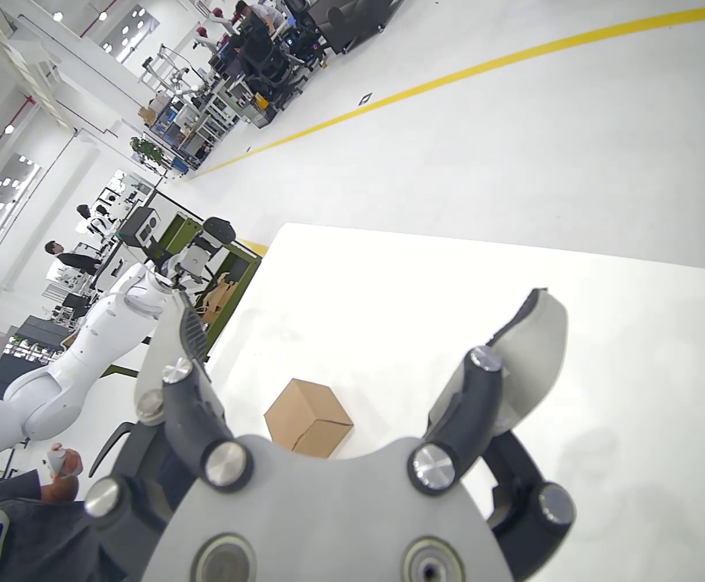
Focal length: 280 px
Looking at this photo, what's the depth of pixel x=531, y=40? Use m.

1.33 m

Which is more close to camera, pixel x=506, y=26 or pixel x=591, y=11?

pixel x=591, y=11

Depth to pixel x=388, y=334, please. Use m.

0.45 m

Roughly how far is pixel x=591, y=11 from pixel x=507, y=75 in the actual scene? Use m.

0.57 m

